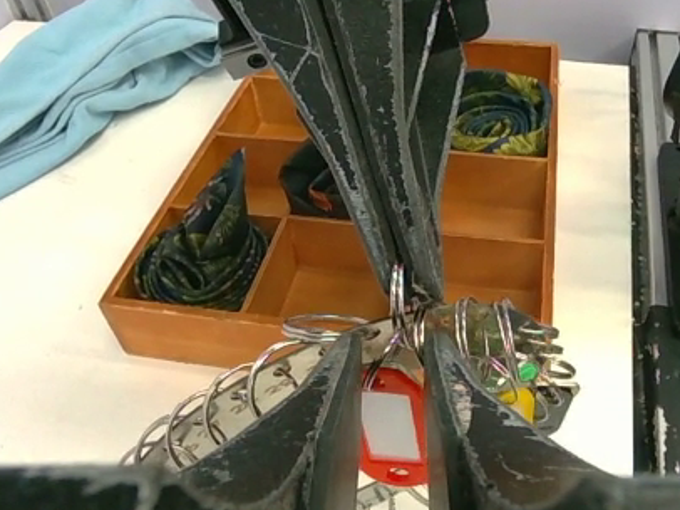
Q1. depth from camera for the point at (309, 230)
A1. Approximately 0.429 m.

Q2. Check whether the distance from the camera to the point at (24, 431) exceeds 0.6 m.
A2. nope

Q3. Depth reading at the point at (664, 190)?
A3. Somewhere near 0.464 m.

Q4. What's farther from the viewpoint: the point at (481, 478) or the point at (208, 7)?
A4. It would be the point at (208, 7).

Q5. what's the real distance the point at (208, 7) to the point at (309, 230)
A5. approx 0.451 m

Q6. what's the gap in depth from the point at (342, 91) to the point at (176, 292)
A6. Roughly 0.244 m farther from the camera.

Q7. Give the 3D distance separating the point at (176, 292) and the point at (342, 91).
A7. It's about 0.266 m.

